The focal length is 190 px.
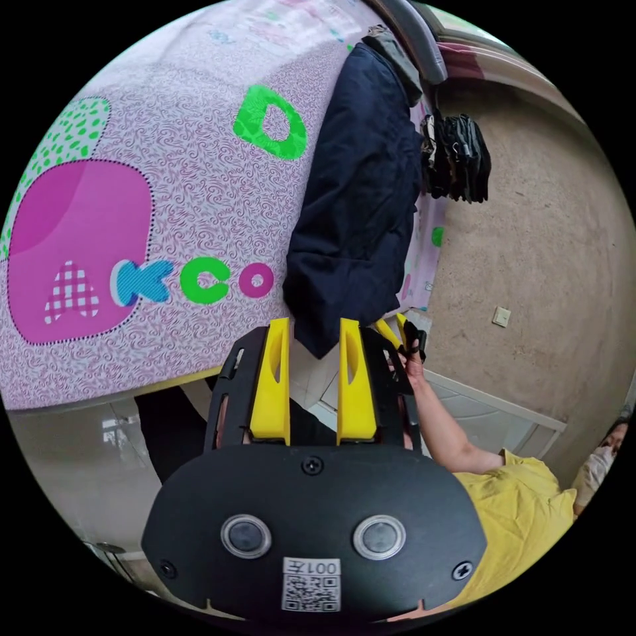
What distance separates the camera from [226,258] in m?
0.15

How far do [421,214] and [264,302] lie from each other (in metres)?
0.95

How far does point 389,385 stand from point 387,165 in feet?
1.12

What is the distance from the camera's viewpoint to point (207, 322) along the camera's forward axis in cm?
14.9

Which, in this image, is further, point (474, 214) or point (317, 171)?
point (474, 214)

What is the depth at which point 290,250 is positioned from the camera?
0.18 metres

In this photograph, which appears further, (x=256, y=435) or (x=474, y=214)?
(x=474, y=214)

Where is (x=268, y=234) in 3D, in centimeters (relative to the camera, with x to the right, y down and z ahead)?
(-5.4, -9.0, 17.3)

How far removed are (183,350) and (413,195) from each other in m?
0.54

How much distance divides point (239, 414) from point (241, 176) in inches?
7.15

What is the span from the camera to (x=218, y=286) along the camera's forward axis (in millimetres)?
149

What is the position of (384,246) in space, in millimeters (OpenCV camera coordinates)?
(122, -148, 330)

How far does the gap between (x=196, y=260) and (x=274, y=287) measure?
0.299ft

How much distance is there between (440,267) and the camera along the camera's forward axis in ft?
3.21

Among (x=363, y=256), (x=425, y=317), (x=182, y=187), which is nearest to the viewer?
(x=182, y=187)

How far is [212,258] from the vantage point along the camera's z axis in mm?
136

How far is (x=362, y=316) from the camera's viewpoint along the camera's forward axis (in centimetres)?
28.1

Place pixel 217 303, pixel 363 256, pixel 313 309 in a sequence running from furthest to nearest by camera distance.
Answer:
pixel 363 256 > pixel 313 309 > pixel 217 303

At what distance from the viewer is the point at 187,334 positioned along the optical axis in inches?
5.33

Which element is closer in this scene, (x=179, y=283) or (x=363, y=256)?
(x=179, y=283)

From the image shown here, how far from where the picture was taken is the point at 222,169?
0.11 m

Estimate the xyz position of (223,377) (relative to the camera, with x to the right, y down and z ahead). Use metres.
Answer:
(-0.047, 0.026, 0.079)

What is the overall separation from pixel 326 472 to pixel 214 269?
0.528 feet
